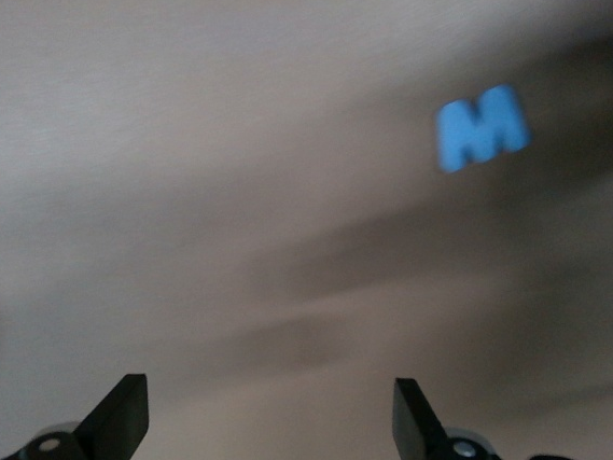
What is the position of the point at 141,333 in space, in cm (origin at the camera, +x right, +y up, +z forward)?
(-9.4, -5.9, 23.3)

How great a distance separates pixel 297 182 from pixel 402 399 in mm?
113

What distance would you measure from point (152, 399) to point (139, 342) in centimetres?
4.0

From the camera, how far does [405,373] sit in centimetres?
24.1

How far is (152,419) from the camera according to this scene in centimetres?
25.0

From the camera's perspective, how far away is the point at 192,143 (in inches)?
7.98

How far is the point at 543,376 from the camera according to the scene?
0.242m

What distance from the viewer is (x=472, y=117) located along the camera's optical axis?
0.198 m

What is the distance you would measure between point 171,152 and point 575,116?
0.637 feet

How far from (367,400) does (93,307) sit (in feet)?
0.548

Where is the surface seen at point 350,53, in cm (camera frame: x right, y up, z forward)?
(2.0, 8.0, 19.1)

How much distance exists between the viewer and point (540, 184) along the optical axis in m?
0.210

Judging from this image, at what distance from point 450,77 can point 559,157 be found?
68 mm

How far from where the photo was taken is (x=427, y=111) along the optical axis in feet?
0.653

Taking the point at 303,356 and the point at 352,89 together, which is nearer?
the point at 352,89

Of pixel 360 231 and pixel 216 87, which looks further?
pixel 360 231

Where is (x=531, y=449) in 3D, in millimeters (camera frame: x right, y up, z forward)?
(140, -137, 257)

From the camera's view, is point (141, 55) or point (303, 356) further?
point (303, 356)

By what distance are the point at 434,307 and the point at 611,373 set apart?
0.114 metres

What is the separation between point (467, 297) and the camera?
22.7 cm

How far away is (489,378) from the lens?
242 mm
